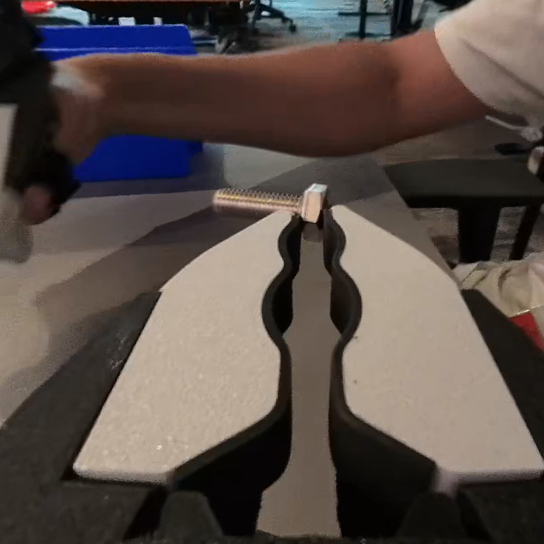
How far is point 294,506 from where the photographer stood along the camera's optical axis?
225 mm

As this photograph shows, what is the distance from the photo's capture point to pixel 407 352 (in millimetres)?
80

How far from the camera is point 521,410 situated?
69 millimetres

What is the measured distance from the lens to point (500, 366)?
76mm

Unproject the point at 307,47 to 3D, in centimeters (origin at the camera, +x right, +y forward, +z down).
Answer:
(3.1, 38.4, -18.8)

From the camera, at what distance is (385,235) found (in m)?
0.110

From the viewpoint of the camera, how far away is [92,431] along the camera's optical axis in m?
0.072

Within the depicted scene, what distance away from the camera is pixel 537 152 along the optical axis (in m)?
0.901

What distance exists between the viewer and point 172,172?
481 millimetres

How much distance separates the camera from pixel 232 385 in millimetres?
77
